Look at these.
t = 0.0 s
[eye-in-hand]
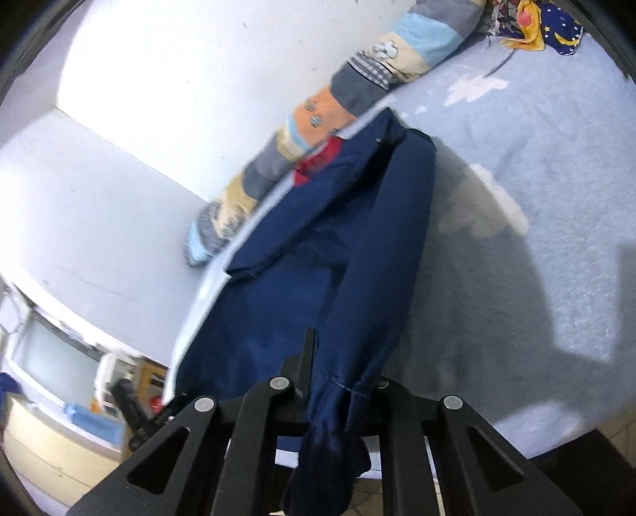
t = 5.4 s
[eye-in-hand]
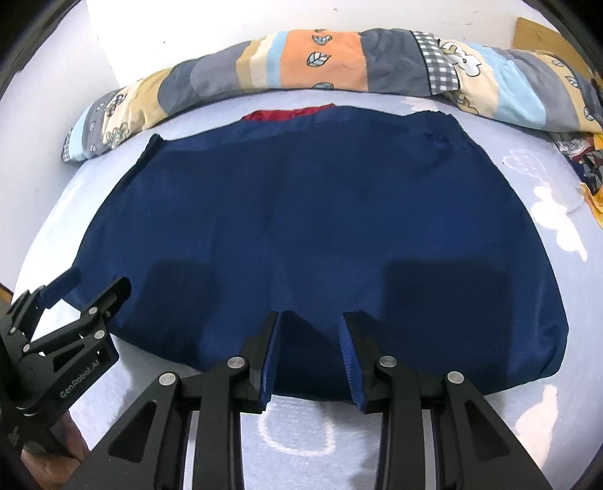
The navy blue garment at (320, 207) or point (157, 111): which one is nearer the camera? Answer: navy blue garment at (320, 207)
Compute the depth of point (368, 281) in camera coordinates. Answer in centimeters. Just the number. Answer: 13.6
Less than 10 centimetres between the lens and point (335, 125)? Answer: No
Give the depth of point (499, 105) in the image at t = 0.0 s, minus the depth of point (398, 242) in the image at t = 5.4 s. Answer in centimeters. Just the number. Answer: 5.3
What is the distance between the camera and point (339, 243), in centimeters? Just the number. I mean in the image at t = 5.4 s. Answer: 15.0
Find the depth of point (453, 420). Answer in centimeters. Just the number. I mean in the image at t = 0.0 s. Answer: 5.7
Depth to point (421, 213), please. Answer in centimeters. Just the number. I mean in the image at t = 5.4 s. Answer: 15.7
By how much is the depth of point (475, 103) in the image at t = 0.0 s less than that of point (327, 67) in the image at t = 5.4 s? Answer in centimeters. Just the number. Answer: 9.0
